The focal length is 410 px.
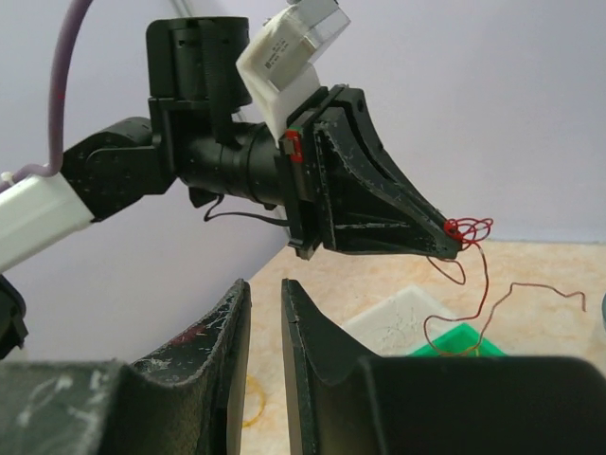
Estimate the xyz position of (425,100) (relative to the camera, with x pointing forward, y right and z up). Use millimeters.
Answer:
(745, 218, 226)

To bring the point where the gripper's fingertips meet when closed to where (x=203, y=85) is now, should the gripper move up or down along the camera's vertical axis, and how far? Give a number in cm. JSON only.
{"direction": "up", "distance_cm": 11.7}

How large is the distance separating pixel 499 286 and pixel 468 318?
84 millimetres

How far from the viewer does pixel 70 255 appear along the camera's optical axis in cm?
78.7

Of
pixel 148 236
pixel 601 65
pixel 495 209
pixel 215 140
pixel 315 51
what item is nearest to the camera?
pixel 315 51

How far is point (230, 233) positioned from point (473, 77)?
2.145 ft

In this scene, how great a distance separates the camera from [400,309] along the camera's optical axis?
62.7cm

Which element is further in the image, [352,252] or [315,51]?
[352,252]

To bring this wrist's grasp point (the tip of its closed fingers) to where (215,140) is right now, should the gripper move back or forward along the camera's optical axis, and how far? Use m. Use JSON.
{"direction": "forward", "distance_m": 0.137}

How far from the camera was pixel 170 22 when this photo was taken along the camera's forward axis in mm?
264

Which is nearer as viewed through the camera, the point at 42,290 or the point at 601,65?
the point at 601,65

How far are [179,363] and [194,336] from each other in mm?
17

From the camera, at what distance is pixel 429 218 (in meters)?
0.261

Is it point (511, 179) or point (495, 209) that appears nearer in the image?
point (511, 179)

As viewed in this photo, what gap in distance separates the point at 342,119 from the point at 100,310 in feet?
2.552

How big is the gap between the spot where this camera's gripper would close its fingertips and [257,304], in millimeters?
788

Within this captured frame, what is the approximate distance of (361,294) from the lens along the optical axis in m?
0.797

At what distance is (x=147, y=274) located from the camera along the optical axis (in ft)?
2.946

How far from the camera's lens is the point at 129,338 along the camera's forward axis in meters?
0.870

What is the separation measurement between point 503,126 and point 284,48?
1.944 ft

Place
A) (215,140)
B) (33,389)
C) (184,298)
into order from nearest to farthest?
(33,389), (215,140), (184,298)

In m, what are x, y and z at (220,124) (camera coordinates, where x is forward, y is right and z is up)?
(0.279, -0.057, 0.071)

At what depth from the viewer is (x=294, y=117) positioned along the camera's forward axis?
23.9cm

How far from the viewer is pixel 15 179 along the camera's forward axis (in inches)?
12.14

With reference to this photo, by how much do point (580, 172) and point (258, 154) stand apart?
599 millimetres

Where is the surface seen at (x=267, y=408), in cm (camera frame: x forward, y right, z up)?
(64.0, -5.7, -28.4)

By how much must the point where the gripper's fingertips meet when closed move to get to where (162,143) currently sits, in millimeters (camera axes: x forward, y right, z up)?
(135, -86, 81)
